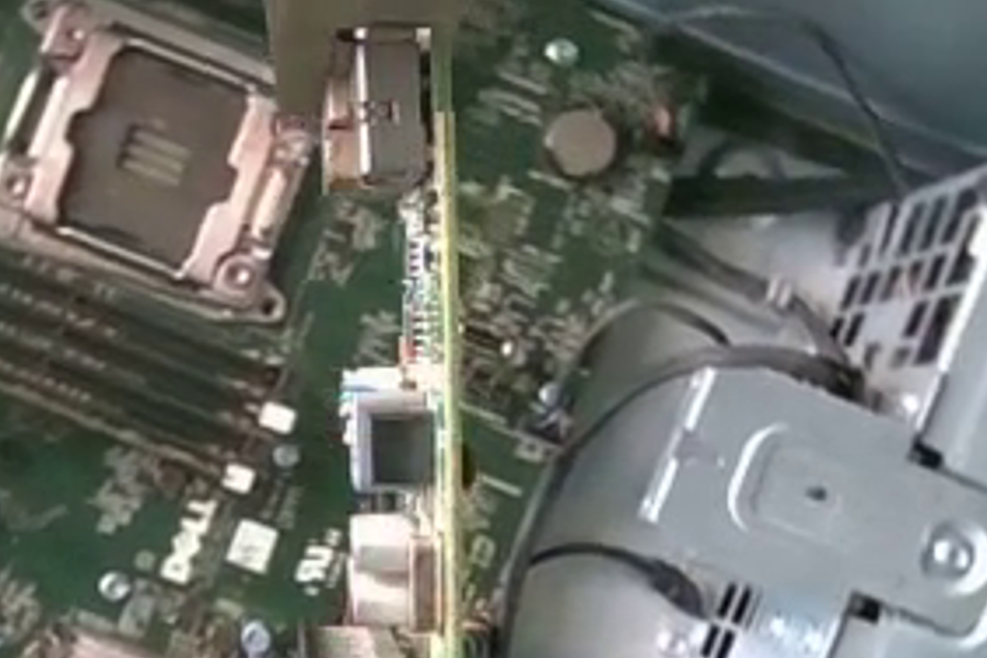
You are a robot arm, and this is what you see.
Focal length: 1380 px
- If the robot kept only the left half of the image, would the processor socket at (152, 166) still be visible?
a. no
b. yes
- b. yes
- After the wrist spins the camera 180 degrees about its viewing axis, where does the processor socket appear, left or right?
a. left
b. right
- b. right
